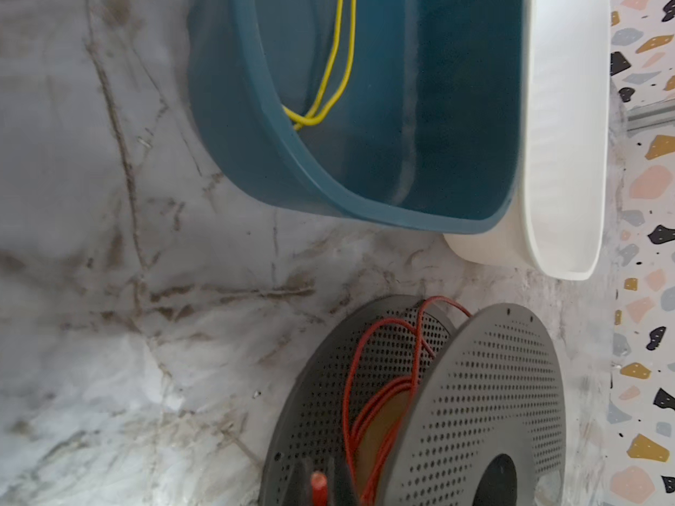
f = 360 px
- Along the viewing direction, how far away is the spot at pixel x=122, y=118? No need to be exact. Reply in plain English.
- The camera is separated from the spot at pixel x=122, y=118 by 13 cm.
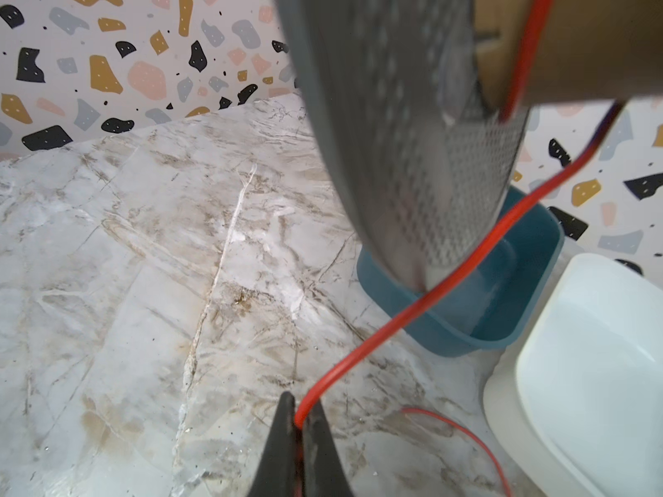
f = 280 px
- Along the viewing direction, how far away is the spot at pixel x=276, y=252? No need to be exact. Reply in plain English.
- The camera is separated from the spot at pixel x=276, y=252 by 33 cm.
